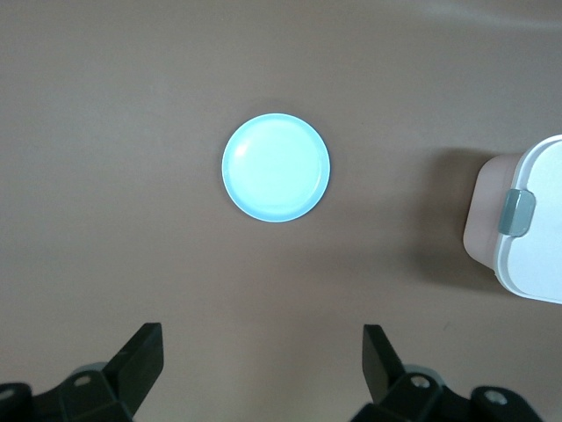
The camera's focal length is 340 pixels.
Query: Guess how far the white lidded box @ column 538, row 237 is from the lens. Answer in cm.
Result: Somewhere near 47.7 cm.
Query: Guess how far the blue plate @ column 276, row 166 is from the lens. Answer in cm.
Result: Somewhere near 59.9 cm.
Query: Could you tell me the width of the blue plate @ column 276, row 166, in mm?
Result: Around 189 mm, I'd say.
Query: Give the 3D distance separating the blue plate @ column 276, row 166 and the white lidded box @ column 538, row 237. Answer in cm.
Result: I get 41.1 cm.
